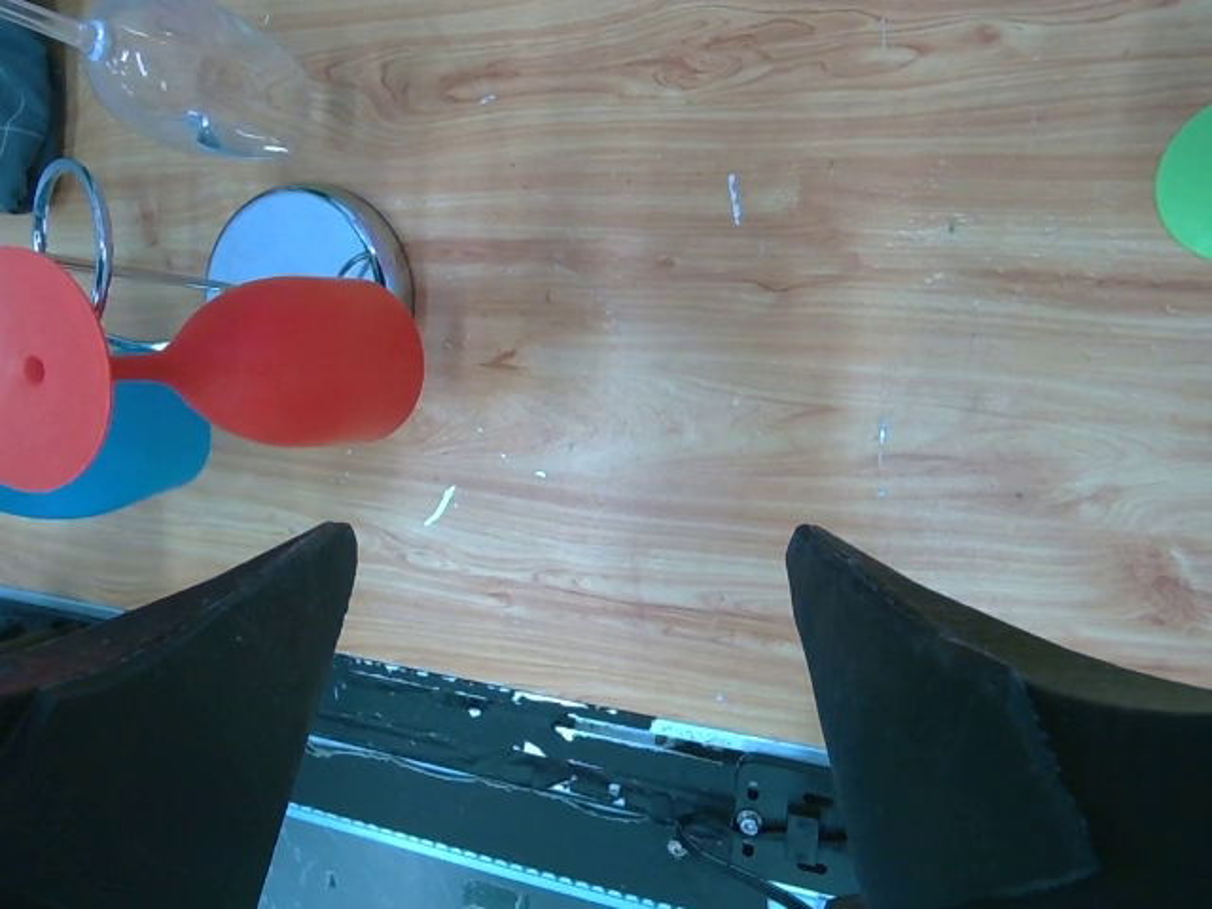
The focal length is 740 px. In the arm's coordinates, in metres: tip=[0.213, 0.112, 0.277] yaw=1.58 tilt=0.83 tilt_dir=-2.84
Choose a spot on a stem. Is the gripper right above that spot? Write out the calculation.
Stem: at (78, 33)
Spot straight below the gripper: (735, 446)
Gap right in the picture ≈ -0.246 m
Gap up in the picture ≈ 0.177 m
Picture right, in the arm's axes = (cos(yaw), sin(yaw)) = (cos(1.58), sin(1.58)) = (-0.009, 1.000)
Picture up, in the arm's axes = (-sin(yaw), cos(yaw)) = (-1.000, -0.009)
Move = gap right × picture right + gap up × picture up = -0.246 × (-0.009, 1.000) + 0.177 × (-1.000, -0.009) = (-0.175, -0.248) m
New position = tip + move = (0.213, 0.112) + (-0.175, -0.248) = (0.038, -0.136) m
Distance to move = √((-0.175)² + (-0.248)²) = 0.304 m
Lined up (within 0.02 m)? 0.304 ≥ 0.02, so no
